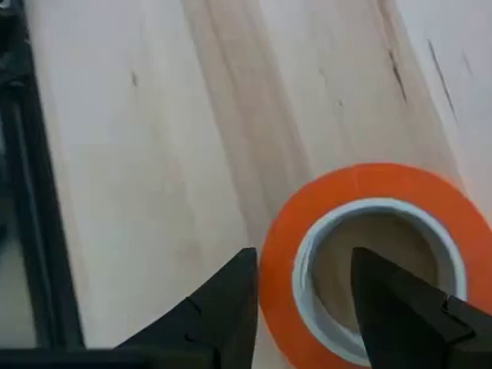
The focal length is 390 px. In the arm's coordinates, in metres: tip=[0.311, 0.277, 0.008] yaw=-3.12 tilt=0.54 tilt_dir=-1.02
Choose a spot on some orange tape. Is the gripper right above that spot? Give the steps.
Orange tape: at (366, 180)
Spot straight below the gripper: (314, 270)
Error right in the image ≈ 0.015 m
Error up in the image ≈ 0.025 m
Image right, in the arm's axes = (cos(yaw), sin(yaw)) = (cos(-3.12), sin(-3.12)) = (-1.000, -0.022)
Image up, in the arm's axes = (-sin(yaw), cos(yaw)) = (0.022, -1.000)
Move = error right × image right + error up × image up = 0.015 × (-1.000, -0.022) + 0.025 × (0.022, -1.000) = (-0.014, -0.025) m
Goal = tip + move = (0.311, 0.277) + (-0.014, -0.025) = (0.297, 0.252) m
Length of the move = √((-0.014)² + (-0.025)²) = 0.029 m
Lined up (within 0.02 m)? 0.029 ≥ 0.02, so no
